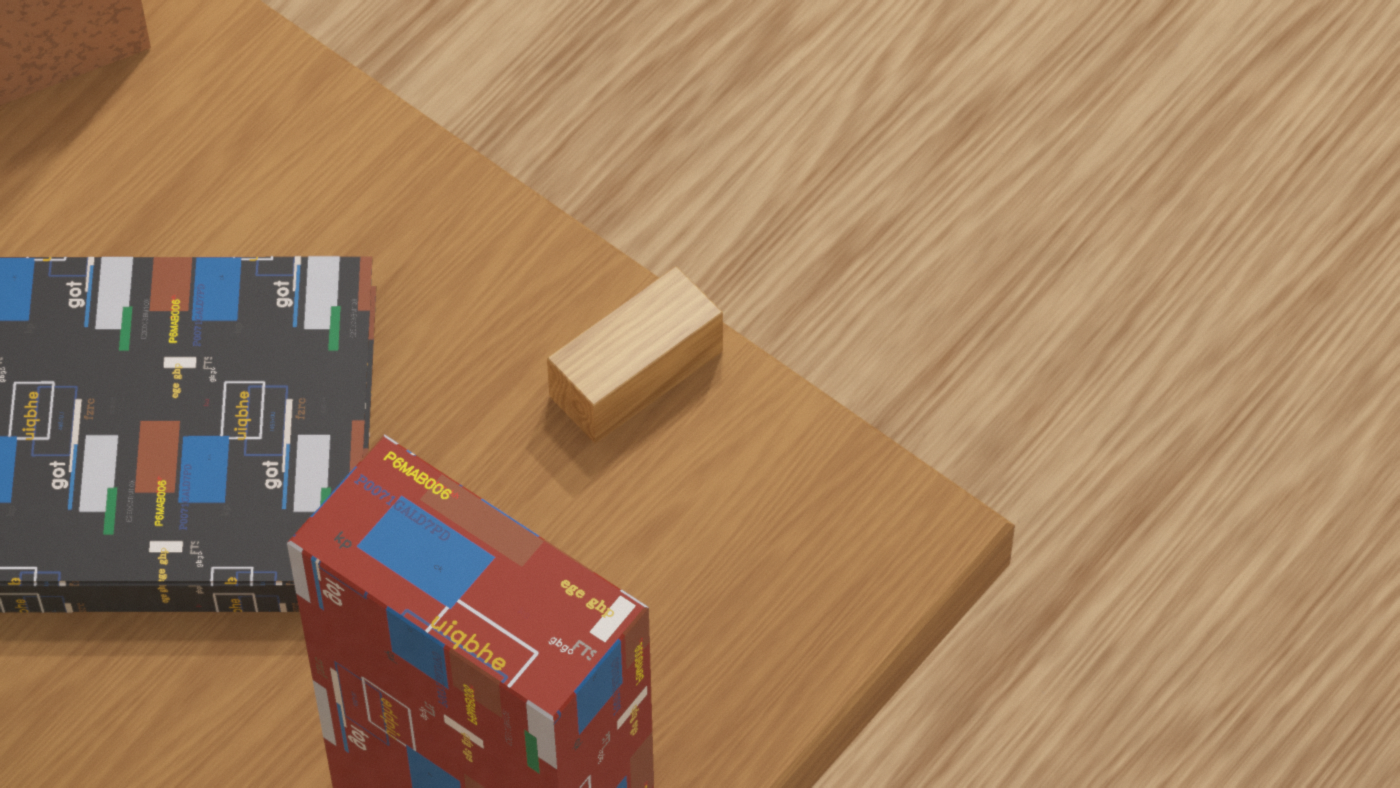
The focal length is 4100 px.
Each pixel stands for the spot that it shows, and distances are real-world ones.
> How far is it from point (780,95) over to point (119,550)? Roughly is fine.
1.1 metres
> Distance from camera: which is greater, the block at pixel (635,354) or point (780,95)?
point (780,95)
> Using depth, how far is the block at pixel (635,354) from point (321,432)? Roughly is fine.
0.1 metres
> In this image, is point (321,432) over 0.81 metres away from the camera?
yes
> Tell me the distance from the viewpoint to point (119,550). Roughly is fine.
1.3 metres
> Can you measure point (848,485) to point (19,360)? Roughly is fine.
0.3 metres
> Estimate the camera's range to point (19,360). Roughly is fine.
1.3 metres
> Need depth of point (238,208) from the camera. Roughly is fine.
1.3 metres
